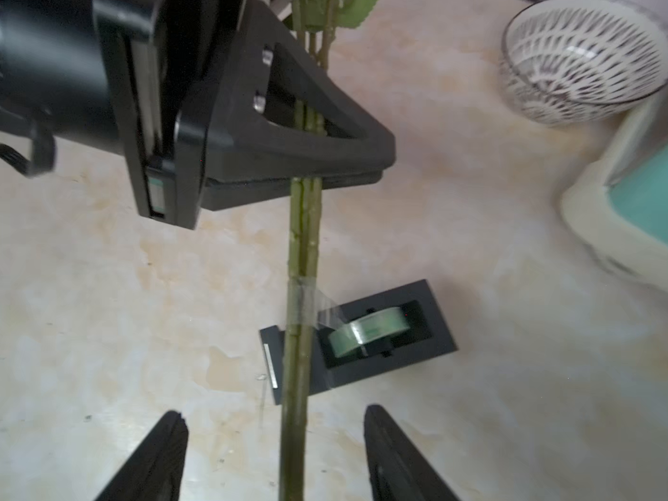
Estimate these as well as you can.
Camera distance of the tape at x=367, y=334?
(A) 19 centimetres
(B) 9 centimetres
A
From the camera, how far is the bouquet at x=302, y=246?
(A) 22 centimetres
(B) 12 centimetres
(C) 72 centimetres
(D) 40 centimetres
B
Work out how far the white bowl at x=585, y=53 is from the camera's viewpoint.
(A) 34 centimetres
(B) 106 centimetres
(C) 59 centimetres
A
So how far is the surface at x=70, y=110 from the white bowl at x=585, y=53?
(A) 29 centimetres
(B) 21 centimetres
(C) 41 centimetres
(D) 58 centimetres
C
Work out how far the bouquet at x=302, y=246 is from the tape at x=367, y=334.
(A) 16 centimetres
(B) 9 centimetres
B
